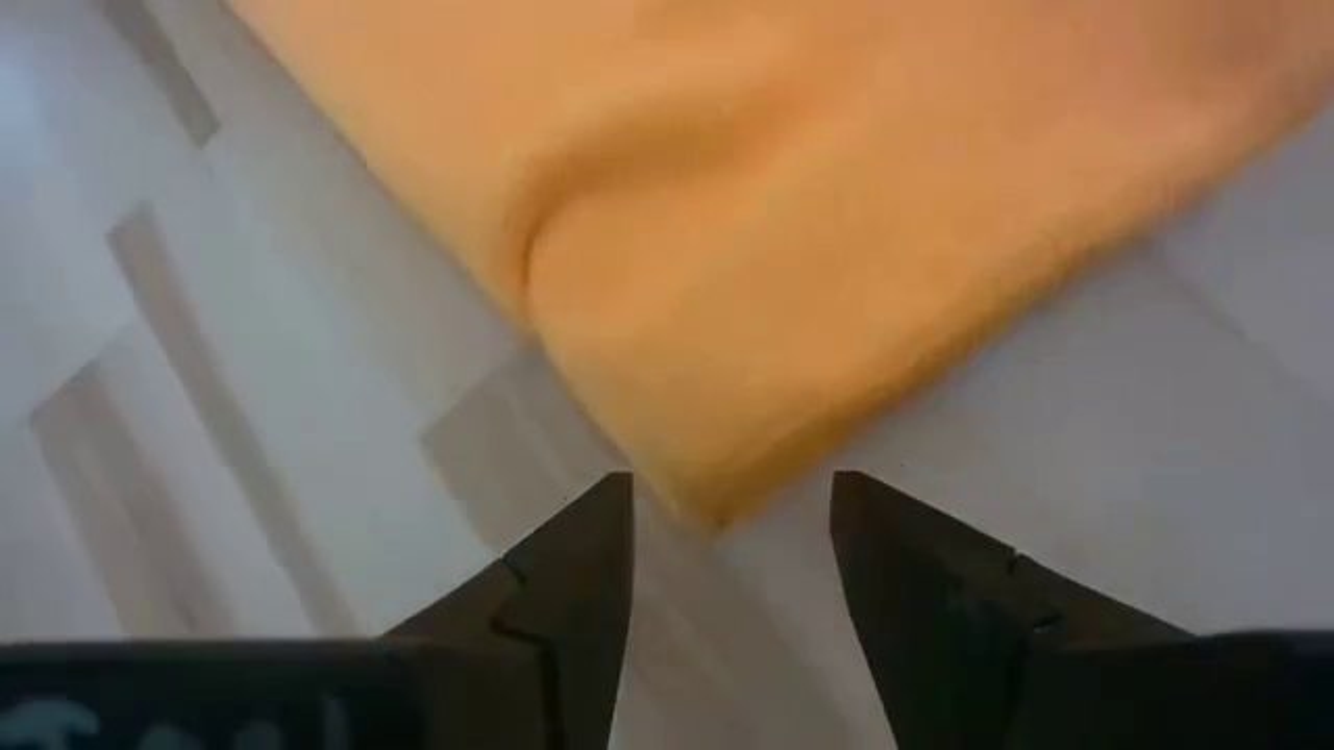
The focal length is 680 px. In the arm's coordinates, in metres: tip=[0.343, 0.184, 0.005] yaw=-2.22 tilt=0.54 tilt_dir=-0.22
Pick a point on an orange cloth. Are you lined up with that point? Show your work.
Orange cloth: pixel (761, 190)
Spot straight below the gripper: (744, 490)
Error right in the image ≈ 0.003 m
Error up in the image ≈ 0.057 m
Image right, in the arm's axes = (cos(yaw), sin(yaw)) = (cos(-2.22), sin(-2.22)) = (-0.605, -0.797)
Image up, in the arm's axes = (-sin(yaw), cos(yaw)) = (0.797, -0.605)
Move = error right * image right + error up * image up = 0.003 * (-0.605, -0.797) + 0.057 * (0.797, -0.605) = (0.044, -0.037) m
Target = tip + move = (0.343, 0.184) + (0.044, -0.037) = (0.387, 0.147) m
Length of the move = sqrt(0.044^2 + (-0.037)^2) = 0.057 m
Lined up (within 0.02 m)? 0.057 >= 0.02, so no
